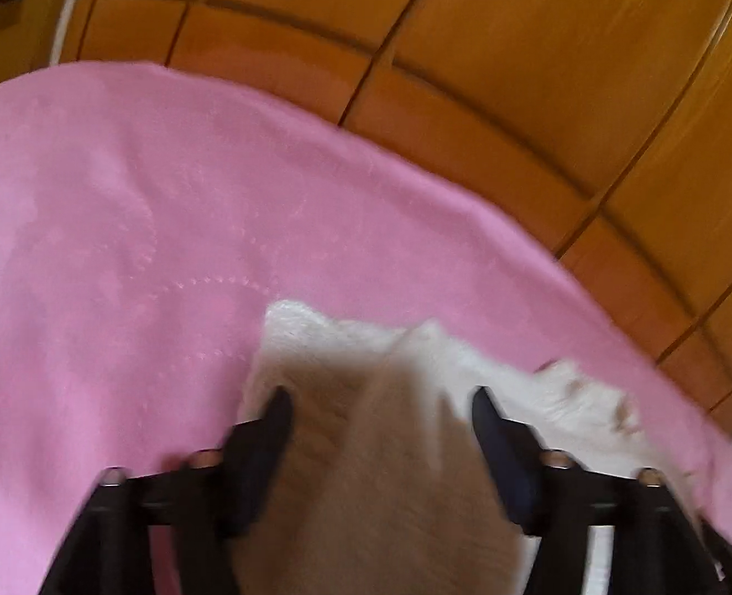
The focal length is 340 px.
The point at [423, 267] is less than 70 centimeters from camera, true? yes
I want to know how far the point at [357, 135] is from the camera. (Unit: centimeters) The z-distance from the camera to the point at [357, 135] is 47.7 centimeters.
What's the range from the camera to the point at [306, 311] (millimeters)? The point at [306, 311] appears at a camera distance of 178 millimeters.
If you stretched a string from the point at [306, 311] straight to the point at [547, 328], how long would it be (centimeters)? The estimated distance from the point at [547, 328] to the point at [306, 311] is 27.2 centimeters.
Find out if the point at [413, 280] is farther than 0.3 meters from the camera no
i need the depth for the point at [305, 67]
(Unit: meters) Relative to the camera, the point at [305, 67] sits at a depth of 0.426 meters.
